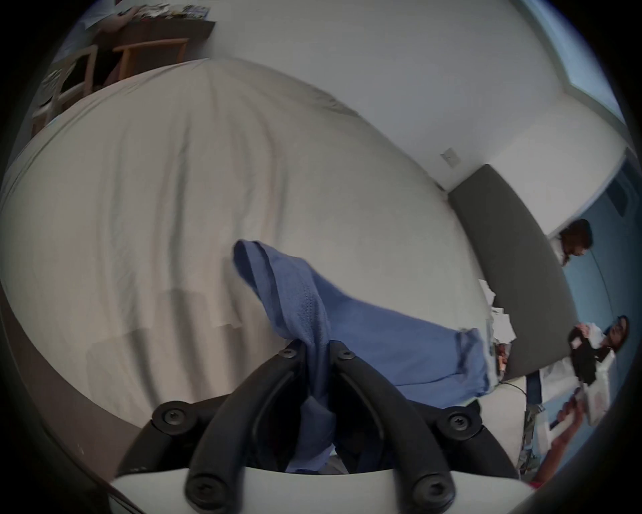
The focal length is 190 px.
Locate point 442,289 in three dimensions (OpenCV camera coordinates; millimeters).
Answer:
(342, 89, 462)

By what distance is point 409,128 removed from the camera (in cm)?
103.8

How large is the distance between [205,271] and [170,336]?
75mm

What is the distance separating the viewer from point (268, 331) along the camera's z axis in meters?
0.177

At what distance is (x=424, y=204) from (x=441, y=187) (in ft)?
2.954

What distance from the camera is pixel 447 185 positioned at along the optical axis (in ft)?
4.429

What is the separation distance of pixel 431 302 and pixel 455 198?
1.343m

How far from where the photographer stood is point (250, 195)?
0.251m

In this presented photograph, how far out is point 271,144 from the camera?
1.132 feet

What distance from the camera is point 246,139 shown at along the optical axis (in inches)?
12.17

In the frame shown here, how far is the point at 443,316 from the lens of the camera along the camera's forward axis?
0.401m

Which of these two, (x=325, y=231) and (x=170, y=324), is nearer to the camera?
(x=170, y=324)

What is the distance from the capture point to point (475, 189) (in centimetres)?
109.4

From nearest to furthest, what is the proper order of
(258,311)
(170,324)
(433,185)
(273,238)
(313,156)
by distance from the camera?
1. (170,324)
2. (258,311)
3. (273,238)
4. (313,156)
5. (433,185)

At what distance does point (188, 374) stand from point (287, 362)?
0.117m

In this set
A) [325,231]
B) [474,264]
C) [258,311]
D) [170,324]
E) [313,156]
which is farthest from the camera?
[474,264]

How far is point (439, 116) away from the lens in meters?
0.910

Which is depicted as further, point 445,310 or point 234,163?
point 445,310

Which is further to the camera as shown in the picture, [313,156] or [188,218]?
[313,156]

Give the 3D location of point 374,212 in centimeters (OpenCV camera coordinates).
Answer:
(12.5, -10.6, 42.9)

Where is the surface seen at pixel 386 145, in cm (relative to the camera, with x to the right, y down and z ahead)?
(41.5, -71.3, 103.2)

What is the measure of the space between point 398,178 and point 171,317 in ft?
2.812

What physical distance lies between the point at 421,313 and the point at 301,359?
0.348 m
